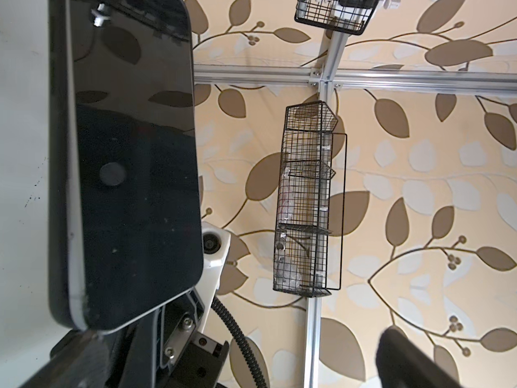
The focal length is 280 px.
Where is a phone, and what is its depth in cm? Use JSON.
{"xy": [125, 225], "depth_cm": 11.0}
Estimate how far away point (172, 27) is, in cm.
13.9
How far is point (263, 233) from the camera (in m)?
0.704
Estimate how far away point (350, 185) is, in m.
0.694
